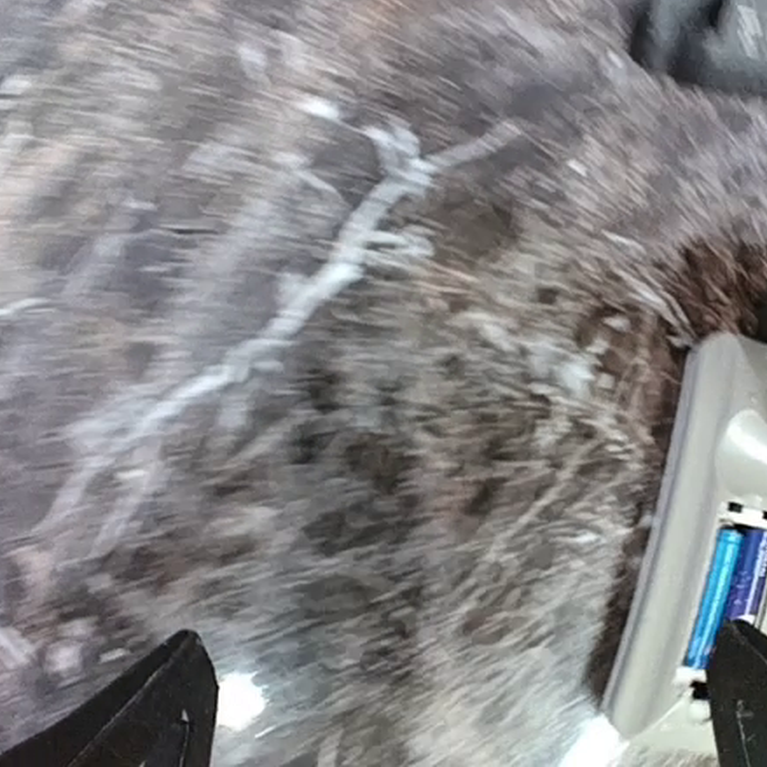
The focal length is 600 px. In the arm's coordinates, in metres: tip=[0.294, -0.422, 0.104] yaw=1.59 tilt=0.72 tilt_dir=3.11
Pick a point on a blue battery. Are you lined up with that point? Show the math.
Blue battery: pixel (715, 600)
Spot straight below the gripper: (451, 607)
Gap right in the image ≈ 0.077 m
Gap up in the image ≈ 0.000 m
Image right, in the arm's axes = (cos(yaw), sin(yaw)) = (cos(1.59), sin(1.59)) = (-0.019, 1.000)
Image up, in the arm's axes = (-sin(yaw), cos(yaw)) = (-1.000, -0.019)
Move = gap right × image right + gap up × image up = 0.077 × (-0.019, 1.000) + 0.000 × (-1.000, -0.019) = (-0.001, 0.077) m
New position = tip + move = (0.294, -0.422) + (-0.001, 0.077) = (0.293, -0.345) m
Length of the move = √((-0.001)² + 0.077²) = 0.077 m
Lined up (within 0.02 m)? 0.077 ≥ 0.02, so no
